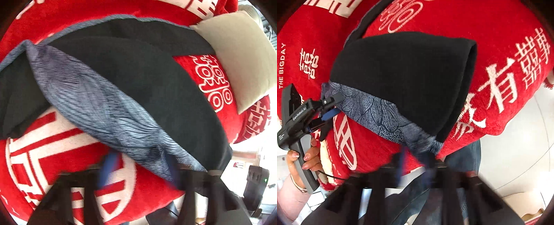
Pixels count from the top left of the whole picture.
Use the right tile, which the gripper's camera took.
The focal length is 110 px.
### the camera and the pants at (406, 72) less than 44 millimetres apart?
No

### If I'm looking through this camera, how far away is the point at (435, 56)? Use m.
0.091 metres

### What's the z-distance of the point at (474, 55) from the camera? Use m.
0.081 metres

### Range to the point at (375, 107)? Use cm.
14.7 centimetres

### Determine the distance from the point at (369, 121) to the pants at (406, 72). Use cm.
9.8 centimetres

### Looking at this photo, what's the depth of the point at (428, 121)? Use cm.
11.1 centimetres

